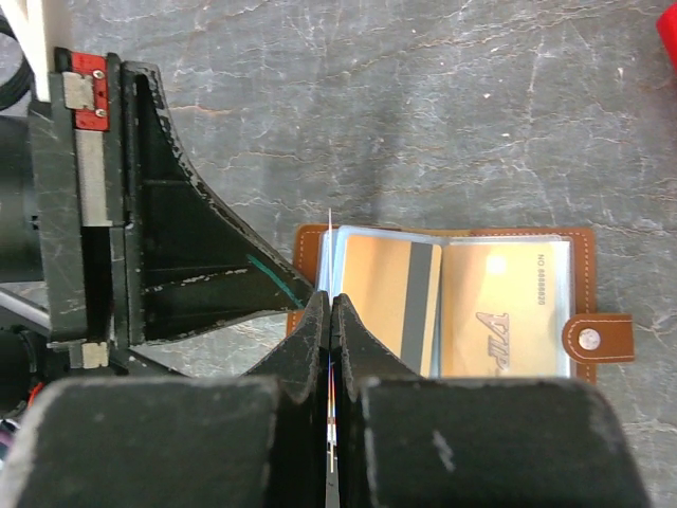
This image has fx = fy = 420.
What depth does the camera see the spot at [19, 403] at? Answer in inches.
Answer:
Roughly 11.8 inches.
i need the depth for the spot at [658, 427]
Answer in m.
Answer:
Its depth is about 0.193 meters.
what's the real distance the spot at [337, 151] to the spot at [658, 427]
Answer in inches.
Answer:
Approximately 8.7 inches.
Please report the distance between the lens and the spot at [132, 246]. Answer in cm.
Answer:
The spot at [132, 246] sits about 14.0 centimeters away.
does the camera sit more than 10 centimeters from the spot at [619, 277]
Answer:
yes
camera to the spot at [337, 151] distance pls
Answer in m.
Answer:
It's about 0.260 meters away.
